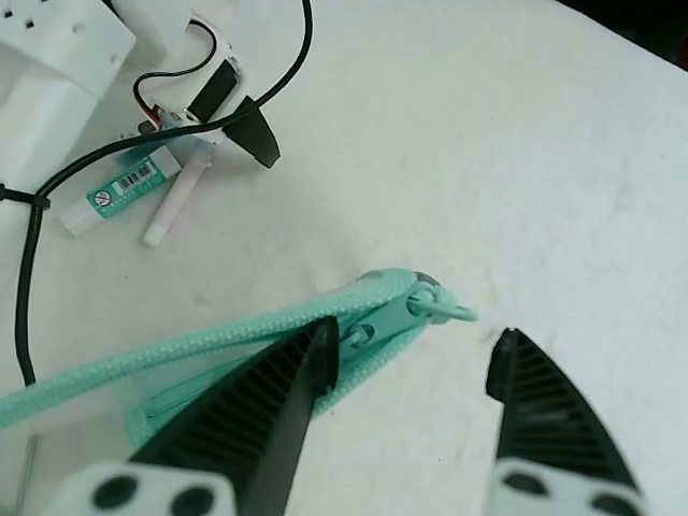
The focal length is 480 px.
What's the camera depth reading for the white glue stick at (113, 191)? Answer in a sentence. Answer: It's roughly 308 mm from the lens.
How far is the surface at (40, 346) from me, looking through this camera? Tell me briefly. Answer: About 298 mm from the camera.
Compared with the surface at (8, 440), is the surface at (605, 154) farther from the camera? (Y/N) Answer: Y
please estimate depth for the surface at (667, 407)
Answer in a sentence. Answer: It's 322 mm away.
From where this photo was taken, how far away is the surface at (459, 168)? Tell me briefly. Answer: Around 325 mm.
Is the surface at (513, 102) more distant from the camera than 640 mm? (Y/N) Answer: N
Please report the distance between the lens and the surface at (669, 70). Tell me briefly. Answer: About 341 mm from the camera.
